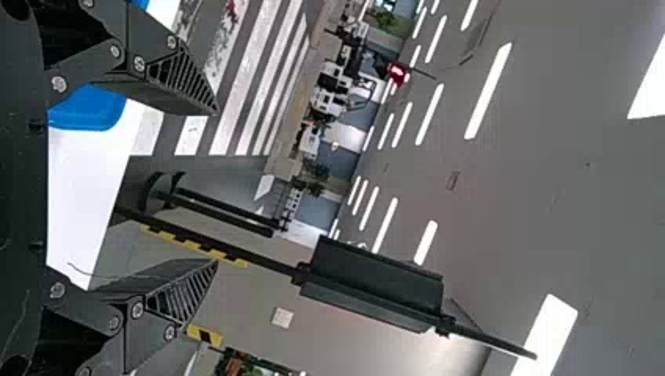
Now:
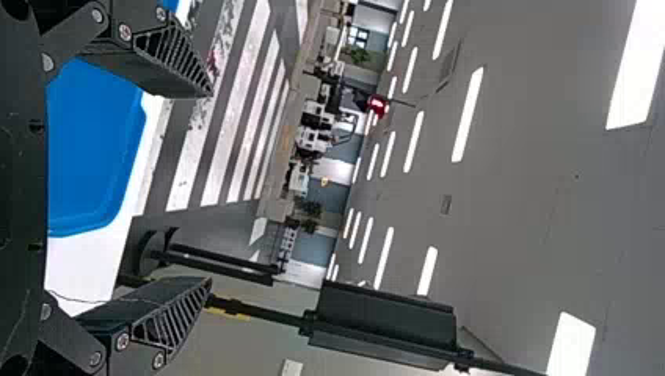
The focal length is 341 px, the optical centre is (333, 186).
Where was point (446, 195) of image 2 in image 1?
[454, 171]
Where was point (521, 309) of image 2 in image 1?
[510, 288]
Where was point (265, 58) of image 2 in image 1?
[287, 11]
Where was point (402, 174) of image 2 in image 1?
[413, 147]
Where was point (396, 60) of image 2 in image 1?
[422, 27]
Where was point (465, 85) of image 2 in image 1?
[490, 60]
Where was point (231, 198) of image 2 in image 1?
[240, 150]
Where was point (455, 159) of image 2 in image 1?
[468, 136]
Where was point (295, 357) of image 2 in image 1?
[286, 306]
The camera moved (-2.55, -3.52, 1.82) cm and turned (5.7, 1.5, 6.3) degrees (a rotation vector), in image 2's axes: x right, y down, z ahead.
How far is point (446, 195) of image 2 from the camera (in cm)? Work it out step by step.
Same point in image 1: (454, 171)
Lens distortion: small
With the camera's turn undone = (454, 171) rotated by (-5.7, -1.5, -6.3) degrees = (443, 192)
Shift in x = 443 - 446 = -3 px, too small to triangulate
Estimated depth ≈ 425.9 cm
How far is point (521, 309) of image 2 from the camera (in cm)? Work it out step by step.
Same point in image 1: (510, 288)
Lens distortion: small
With the camera's turn undone = (510, 288) rotated by (-5.7, -1.5, -6.3) degrees = (516, 304)
Shift in x = 516 - 521 = -5 px, too small to triangulate
Estimated depth ≈ 240.3 cm
